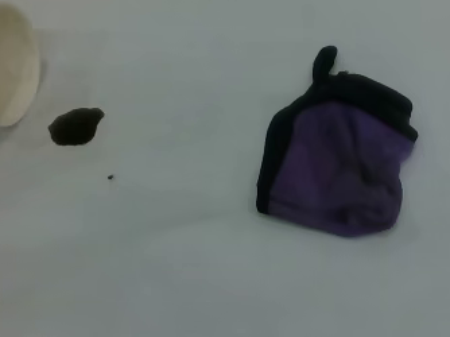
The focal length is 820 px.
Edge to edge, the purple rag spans 9.9 cm.
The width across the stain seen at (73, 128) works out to 3.7 cm.
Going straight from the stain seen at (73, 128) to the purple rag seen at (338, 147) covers 20.0 cm.
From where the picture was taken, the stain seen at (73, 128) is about 61.6 cm away.
